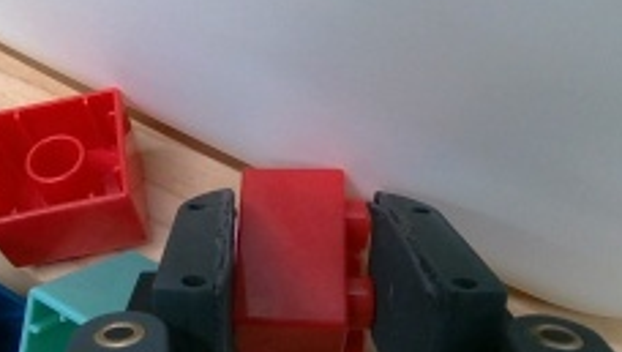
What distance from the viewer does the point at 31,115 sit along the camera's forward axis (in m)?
0.131

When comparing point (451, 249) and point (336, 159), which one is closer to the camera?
point (451, 249)

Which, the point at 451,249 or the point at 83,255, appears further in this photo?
the point at 83,255

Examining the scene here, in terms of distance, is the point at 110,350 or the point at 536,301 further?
the point at 536,301

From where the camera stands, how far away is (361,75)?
9.4 centimetres

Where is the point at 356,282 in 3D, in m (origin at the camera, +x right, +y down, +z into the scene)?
(0.007, 0.017, 0.093)

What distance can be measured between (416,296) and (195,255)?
3.0cm

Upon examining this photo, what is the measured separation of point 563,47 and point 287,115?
0.165 ft

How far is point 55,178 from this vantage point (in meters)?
0.121

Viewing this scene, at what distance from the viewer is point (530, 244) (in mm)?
105

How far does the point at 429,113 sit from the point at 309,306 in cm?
3.5

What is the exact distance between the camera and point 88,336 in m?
0.066

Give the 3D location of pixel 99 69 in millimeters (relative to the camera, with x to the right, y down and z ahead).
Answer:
(-50, -25, 138)

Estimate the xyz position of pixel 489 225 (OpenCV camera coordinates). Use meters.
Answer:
(0.031, 0.009, 0.106)

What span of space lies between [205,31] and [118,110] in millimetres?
35

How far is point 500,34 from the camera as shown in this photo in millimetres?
77

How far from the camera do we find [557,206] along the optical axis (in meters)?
0.095

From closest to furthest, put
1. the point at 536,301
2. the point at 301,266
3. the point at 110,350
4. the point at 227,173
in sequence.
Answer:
the point at 110,350 → the point at 301,266 → the point at 536,301 → the point at 227,173

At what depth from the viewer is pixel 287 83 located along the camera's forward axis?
4.14 inches

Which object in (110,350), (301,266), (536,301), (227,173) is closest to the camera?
(110,350)

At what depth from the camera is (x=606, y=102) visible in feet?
0.253

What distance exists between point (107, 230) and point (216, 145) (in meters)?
0.031
